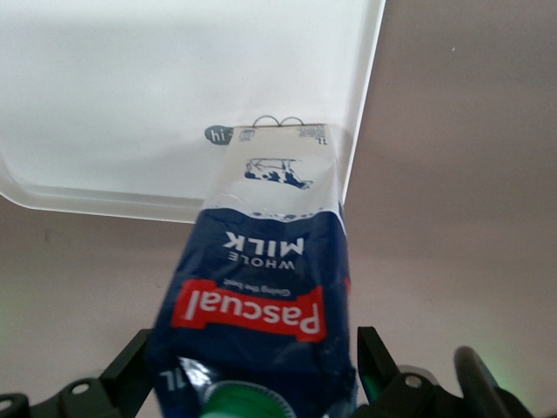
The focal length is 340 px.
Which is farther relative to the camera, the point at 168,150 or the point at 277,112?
the point at 168,150

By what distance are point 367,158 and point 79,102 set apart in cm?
22.5

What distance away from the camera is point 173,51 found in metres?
0.229

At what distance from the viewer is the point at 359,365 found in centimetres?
14.4

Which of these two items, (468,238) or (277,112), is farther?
(468,238)

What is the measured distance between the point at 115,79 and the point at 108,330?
30.4 cm

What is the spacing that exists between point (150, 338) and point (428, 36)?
240mm

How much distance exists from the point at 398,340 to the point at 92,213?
0.354 m

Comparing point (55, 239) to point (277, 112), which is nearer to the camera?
point (277, 112)

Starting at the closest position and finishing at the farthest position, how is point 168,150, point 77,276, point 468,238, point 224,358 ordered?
point 224,358 < point 168,150 < point 468,238 < point 77,276

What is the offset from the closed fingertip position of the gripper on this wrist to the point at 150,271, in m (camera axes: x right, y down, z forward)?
(-0.125, 0.003, 0.185)

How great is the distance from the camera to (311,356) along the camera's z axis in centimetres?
9.8

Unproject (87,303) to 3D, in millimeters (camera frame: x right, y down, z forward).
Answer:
(-219, 106, 379)

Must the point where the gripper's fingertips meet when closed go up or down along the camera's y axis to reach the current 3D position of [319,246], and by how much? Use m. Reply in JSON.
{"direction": "up", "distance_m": 0.045}

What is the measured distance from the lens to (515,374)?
0.421 metres

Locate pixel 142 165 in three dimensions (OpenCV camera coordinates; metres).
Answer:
(-0.114, -0.037, 0.277)

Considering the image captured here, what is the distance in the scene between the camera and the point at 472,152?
0.867 ft

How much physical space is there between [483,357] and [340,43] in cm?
39.6

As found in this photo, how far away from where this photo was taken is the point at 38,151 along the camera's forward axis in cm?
27.5

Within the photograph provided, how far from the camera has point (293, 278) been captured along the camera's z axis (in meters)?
0.122

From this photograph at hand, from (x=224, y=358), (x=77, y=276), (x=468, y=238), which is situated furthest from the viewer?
(x=77, y=276)

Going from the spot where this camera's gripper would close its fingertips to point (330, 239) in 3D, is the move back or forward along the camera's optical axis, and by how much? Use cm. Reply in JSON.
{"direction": "back", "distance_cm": 2.5}

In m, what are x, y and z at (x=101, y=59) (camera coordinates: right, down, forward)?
(-0.125, -0.105, 0.233)

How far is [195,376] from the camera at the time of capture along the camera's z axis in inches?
3.87

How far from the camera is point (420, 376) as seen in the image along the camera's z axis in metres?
0.105

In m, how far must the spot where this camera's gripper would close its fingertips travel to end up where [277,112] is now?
0.155

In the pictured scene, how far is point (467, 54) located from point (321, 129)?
0.110 meters
